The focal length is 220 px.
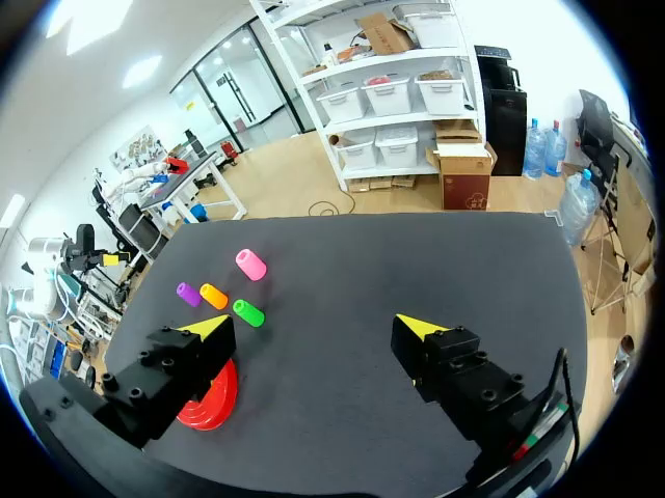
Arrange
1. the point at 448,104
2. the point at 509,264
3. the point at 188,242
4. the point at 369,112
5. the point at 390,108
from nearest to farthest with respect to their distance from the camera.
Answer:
the point at 509,264, the point at 188,242, the point at 448,104, the point at 390,108, the point at 369,112

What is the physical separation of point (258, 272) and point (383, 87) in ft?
4.55

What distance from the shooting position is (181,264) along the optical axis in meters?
0.59

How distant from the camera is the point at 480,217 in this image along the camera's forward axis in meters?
0.31

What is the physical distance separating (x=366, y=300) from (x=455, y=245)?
0.17m

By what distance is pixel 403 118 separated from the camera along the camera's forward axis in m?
1.21

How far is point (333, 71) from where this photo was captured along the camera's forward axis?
1.03 metres

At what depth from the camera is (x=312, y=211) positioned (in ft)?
5.96

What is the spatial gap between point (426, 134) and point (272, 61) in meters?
3.05

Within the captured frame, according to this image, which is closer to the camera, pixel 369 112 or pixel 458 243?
pixel 458 243

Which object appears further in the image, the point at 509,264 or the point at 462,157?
the point at 462,157

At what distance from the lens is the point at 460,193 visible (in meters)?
1.22

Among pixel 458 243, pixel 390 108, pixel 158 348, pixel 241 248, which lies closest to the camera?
pixel 158 348

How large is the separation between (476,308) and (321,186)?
1921 mm

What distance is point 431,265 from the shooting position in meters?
0.30

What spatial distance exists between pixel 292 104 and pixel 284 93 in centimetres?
23.8

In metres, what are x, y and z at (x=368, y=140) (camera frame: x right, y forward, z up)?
(0.378, 1.585, 0.811)

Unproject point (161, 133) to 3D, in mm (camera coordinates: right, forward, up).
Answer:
(-3146, 3099, 2168)

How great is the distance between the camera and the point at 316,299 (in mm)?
339

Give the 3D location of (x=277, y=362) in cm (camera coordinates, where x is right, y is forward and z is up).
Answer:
(-6.3, 28.6, -17.7)

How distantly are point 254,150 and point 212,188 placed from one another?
4.026 feet

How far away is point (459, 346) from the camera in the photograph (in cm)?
6.3
